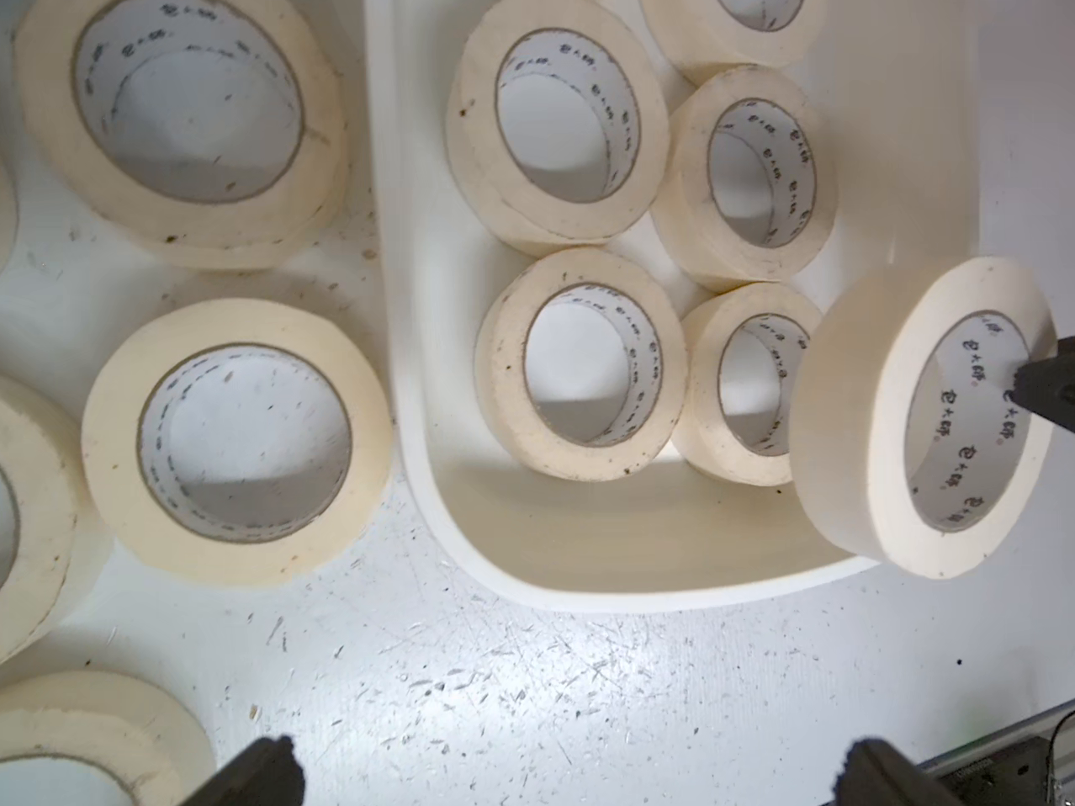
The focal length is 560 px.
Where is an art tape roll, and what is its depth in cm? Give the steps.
Location: (140, 13)
Opposite edges: (83, 197), (292, 6)
Size in pixels = √((292 - 83)² + (197 - 6)²) = 283 px
Actual size ≈ 11.2 cm
Depth = focal length · actual size / size in pixels = 560 · 11.2 / 283 = 22.2 cm
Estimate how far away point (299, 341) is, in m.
0.24
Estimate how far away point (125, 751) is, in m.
0.22
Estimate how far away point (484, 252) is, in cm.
30.8
